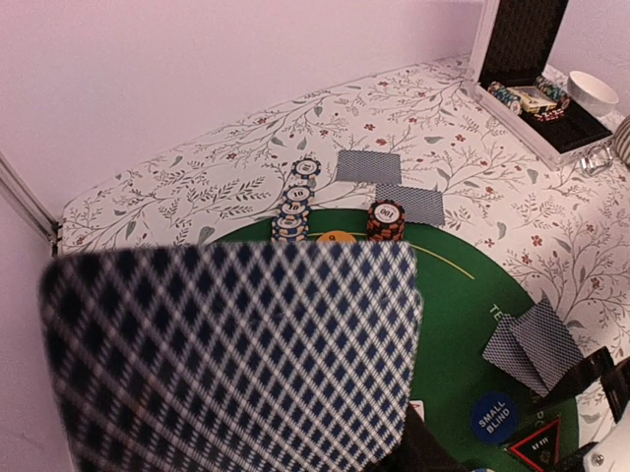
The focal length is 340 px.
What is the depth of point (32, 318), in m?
0.338
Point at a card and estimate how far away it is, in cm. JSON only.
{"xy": [357, 166], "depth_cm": 43.9}
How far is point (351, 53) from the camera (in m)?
0.538
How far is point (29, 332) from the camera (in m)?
0.316
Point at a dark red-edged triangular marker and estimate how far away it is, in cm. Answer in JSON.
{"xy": [538, 449], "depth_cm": 20.4}
